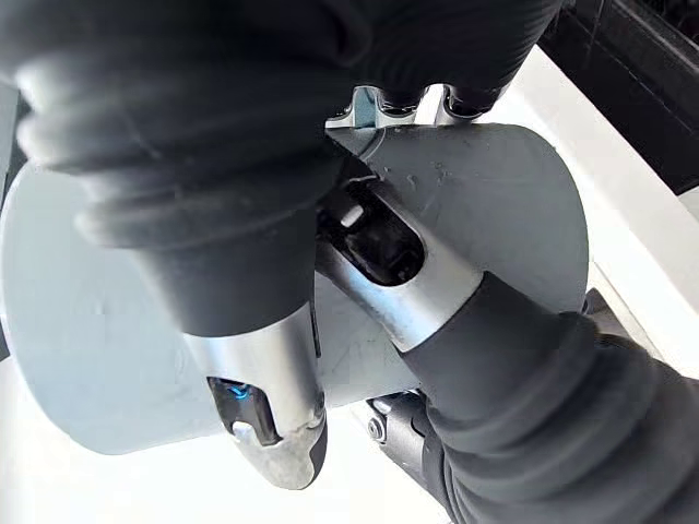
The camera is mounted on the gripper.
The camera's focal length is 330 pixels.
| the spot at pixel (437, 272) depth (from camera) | 0.07m |
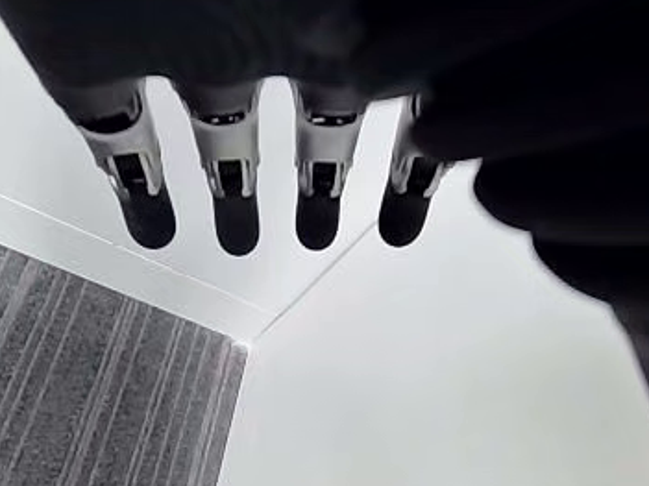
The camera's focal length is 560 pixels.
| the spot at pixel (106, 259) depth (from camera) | 0.65m |
